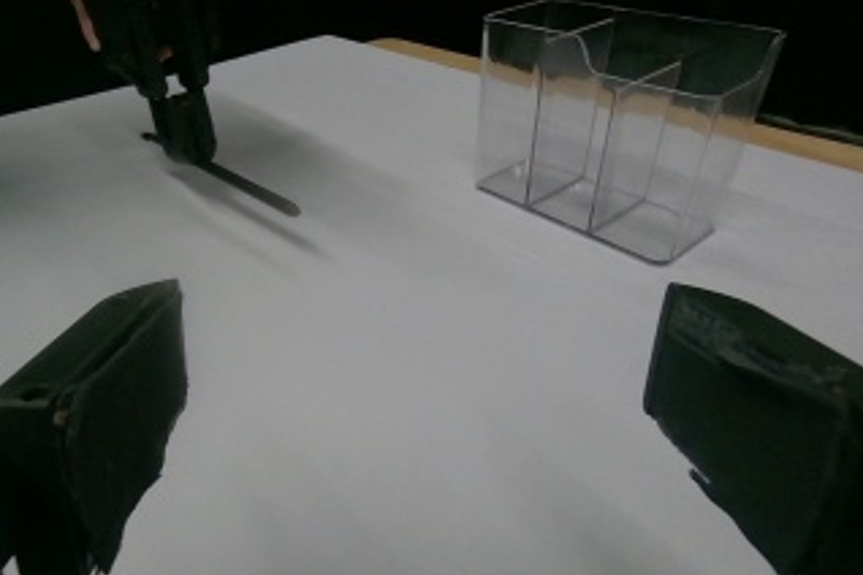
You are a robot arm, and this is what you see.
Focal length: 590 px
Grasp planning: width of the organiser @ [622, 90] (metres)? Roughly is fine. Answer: About 0.13 metres.
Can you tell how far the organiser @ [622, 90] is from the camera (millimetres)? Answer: About 267 millimetres.
